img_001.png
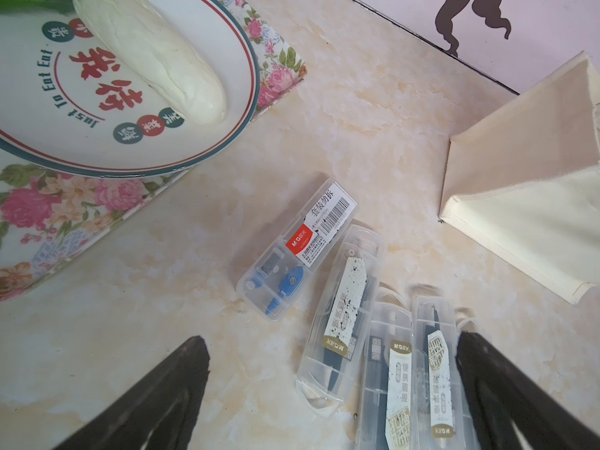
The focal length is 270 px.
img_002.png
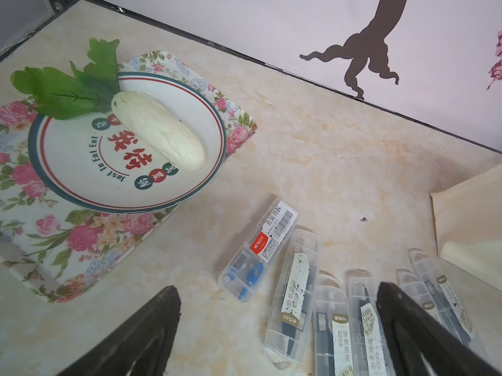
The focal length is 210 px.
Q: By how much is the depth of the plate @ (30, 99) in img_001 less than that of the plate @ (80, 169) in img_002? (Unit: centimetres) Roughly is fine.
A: 5 cm.
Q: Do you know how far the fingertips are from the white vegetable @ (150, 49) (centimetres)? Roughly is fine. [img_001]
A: 21 cm.
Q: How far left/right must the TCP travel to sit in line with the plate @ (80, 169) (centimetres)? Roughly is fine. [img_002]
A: 21 cm to the left.
